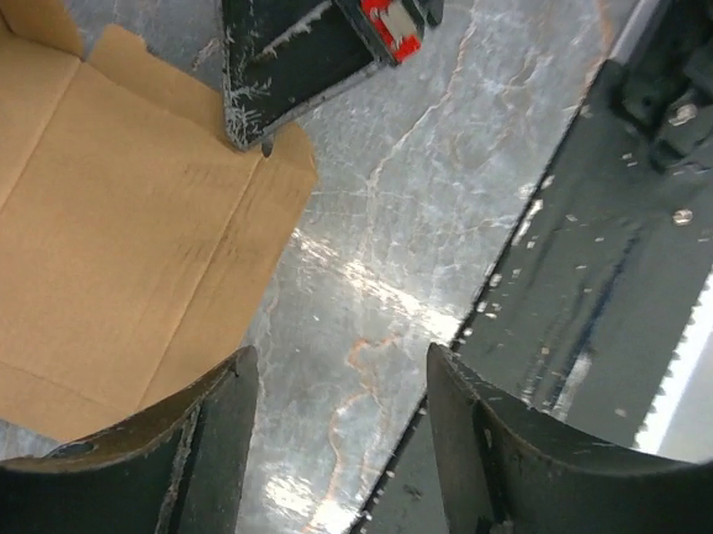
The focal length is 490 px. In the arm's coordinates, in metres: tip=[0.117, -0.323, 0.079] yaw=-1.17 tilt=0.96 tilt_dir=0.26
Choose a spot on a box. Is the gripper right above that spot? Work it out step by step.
Box: at (116, 241)
Where the gripper would land: (311, 351)
Gap right in the picture ≈ -0.081 m
Gap up in the picture ≈ 0.046 m
Picture right, in the arm's axes = (cos(yaw), sin(yaw)) = (cos(-1.17), sin(-1.17)) = (0.390, -0.921)
Picture up, in the arm's axes = (-sin(yaw), cos(yaw)) = (0.921, 0.390)
Move = gap right × picture right + gap up × picture up = -0.081 × (0.390, -0.921) + 0.046 × (0.921, 0.390) = (0.011, 0.093) m
Target = tip + move = (0.117, -0.323) + (0.011, 0.093) = (0.128, -0.230) m
Distance to move = √(0.011² + 0.093²) = 0.094 m
Lined up (within 0.02 m)? 0.094 ≥ 0.02, so no
